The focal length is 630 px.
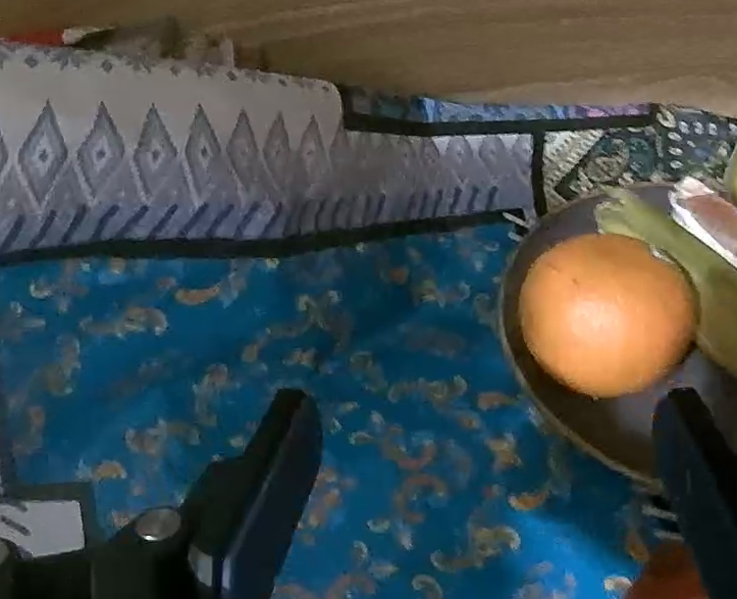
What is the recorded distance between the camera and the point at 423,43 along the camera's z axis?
0.286m

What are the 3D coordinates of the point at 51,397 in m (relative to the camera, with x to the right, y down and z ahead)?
(-0.118, 0.038, 0.209)

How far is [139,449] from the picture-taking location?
235mm

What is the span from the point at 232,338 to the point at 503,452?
110 millimetres

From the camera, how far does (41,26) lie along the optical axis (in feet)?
0.836

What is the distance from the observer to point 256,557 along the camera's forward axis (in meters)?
0.083

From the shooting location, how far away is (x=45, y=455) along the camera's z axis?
220 millimetres

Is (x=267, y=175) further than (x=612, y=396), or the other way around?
(x=612, y=396)

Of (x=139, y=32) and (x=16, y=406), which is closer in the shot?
(x=16, y=406)

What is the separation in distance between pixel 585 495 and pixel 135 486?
172 millimetres

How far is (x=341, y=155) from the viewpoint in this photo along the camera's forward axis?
243 millimetres

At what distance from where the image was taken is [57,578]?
0.075 meters

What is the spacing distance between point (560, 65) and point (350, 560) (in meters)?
0.255

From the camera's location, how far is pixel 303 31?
0.905 feet

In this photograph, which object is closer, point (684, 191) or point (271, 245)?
point (271, 245)

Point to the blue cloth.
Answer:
[325,398]

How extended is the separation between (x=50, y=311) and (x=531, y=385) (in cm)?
17.2

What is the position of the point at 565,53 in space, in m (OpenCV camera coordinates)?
(0.099, -0.127, 0.294)
